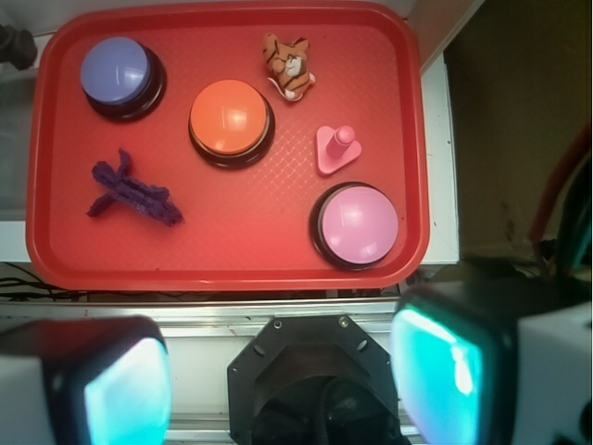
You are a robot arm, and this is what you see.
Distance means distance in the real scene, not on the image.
Prompt: distance between pixel (x=86, y=205) and pixel (x=105, y=119)? Reply in plain English.
Response: Estimated: 3.6 inches.

Prompt: Could you check if the purple button located at (x=116, y=72) is closer to the camera than 7 inches? Answer yes or no.
Response: No

Prompt: Does pixel (x=195, y=297) fall at a range of less than 5.9 inches from the camera? Answer yes or no.
Response: No

Prompt: distance the purple button located at (x=116, y=72) and the red tray located at (x=231, y=254)
Reply in plain English.
Response: Looks like 8.1 inches.

Prompt: does the camera sit more than 7 inches from pixel (x=40, y=104)
Answer yes or no.
Response: Yes

Prompt: how far the orange button located at (x=229, y=120) from pixel (x=195, y=297)
Reply in plain English.
Response: Estimated: 6.7 inches.

